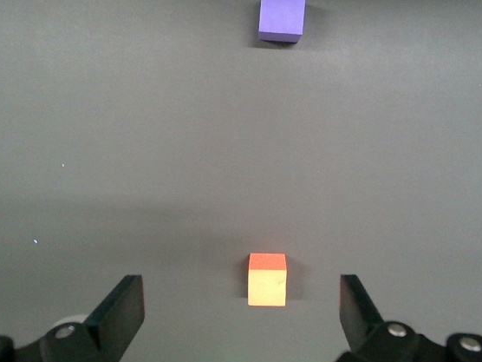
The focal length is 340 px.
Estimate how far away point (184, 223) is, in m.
0.577
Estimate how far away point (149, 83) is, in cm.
54.0
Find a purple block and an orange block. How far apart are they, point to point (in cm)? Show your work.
Purple block: pixel (282, 13), depth: about 46.4 cm
Orange block: pixel (267, 279), depth: about 53.0 cm
Offset in the image plane: about 39.2 cm
Depth offset = 53.0 - 46.4 = 6.6 cm
Distance = sqrt(offset in the image plane^2 + depth offset^2) = sqrt(39.2^2 + 6.6^2) = 39.8 cm
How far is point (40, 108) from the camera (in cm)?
55.0
